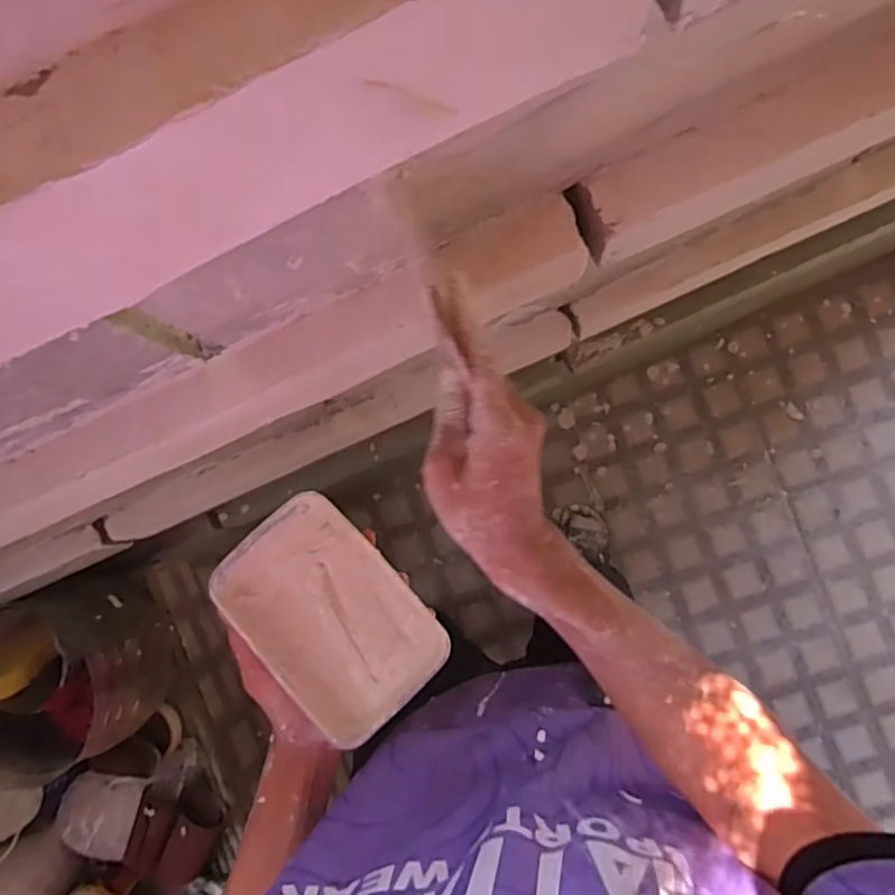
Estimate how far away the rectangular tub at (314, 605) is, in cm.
50.1
